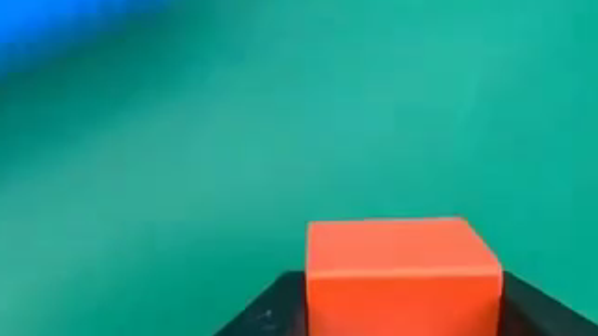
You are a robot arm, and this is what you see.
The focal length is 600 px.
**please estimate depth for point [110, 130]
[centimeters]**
18.4

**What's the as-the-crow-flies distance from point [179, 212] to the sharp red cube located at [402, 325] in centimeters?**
10.7

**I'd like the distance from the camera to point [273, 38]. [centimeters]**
20.3

